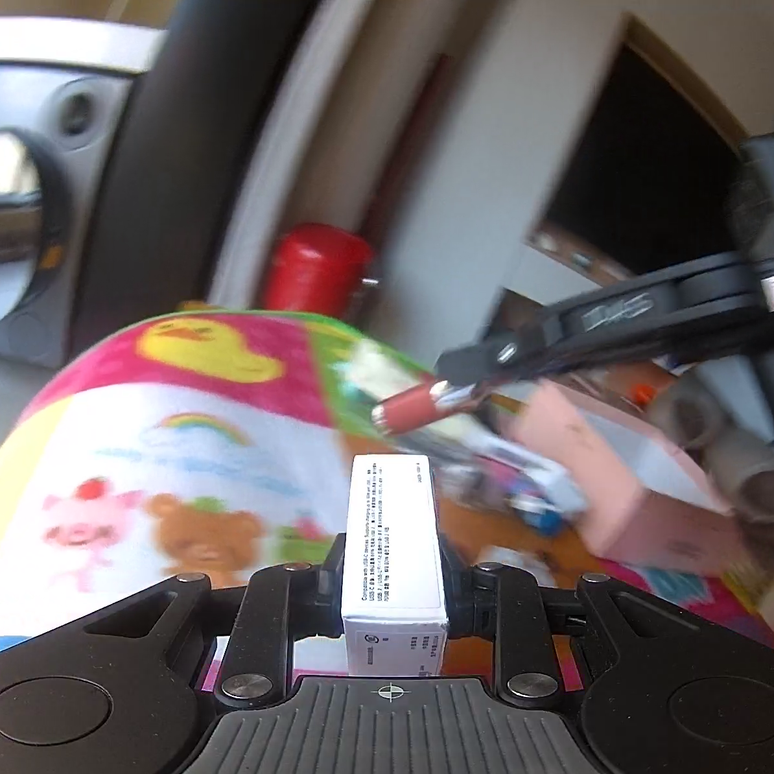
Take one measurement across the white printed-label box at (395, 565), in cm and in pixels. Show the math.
Physical size ≈ 2.2 cm
Opposite edges: (343, 565), (441, 565)
Size in pixels = 441 − 343 = 98 px
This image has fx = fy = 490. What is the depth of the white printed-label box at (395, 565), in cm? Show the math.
Depth = focal length × physical size / size in pixels = 490 × 2.2 / 98 = 11.0 cm
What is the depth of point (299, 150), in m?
1.032
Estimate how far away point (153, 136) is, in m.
0.917
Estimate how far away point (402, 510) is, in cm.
12.1
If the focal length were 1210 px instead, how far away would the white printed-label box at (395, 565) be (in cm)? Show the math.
Depth = focal length × physical size / size in pixels = 1210 × 2.2 / 98 = 27.2 cm
